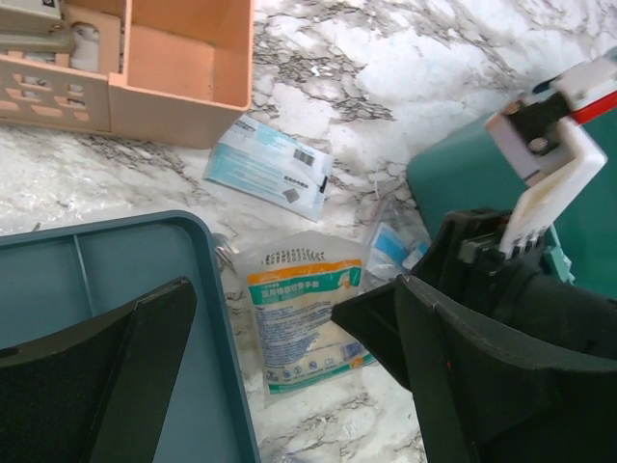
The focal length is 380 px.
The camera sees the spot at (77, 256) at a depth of 23.0 centimetres.
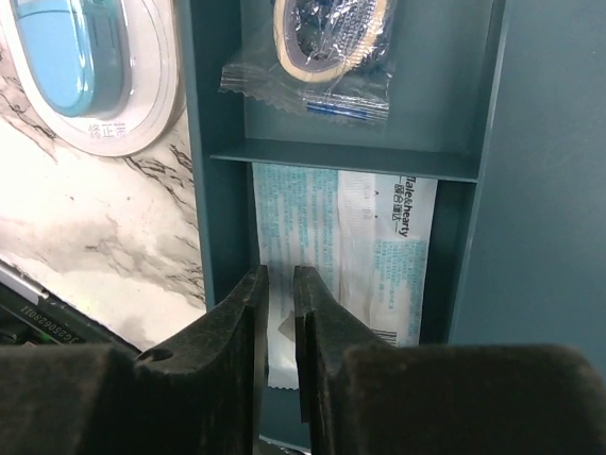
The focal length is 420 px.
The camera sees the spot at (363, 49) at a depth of 10.8 centimetres.
